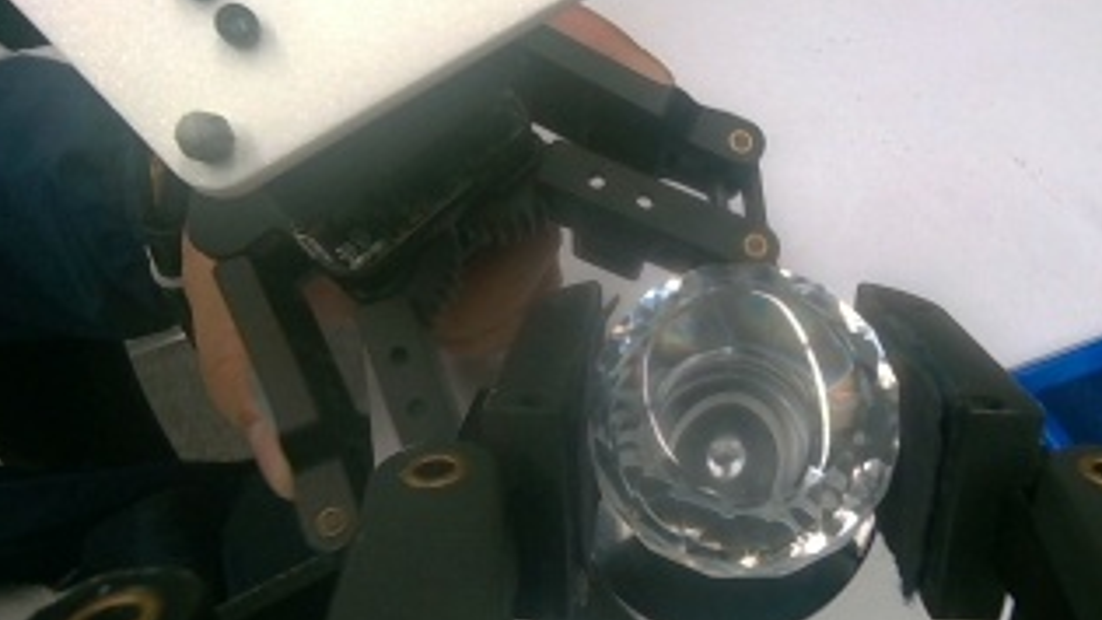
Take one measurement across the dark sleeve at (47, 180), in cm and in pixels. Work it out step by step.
Actual span ~ 8.3 cm
Opposite edges: (47, 61), (47, 338)
Span in the image = 338 - 61 = 277 px
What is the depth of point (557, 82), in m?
0.143
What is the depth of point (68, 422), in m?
0.331
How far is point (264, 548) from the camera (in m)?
0.293
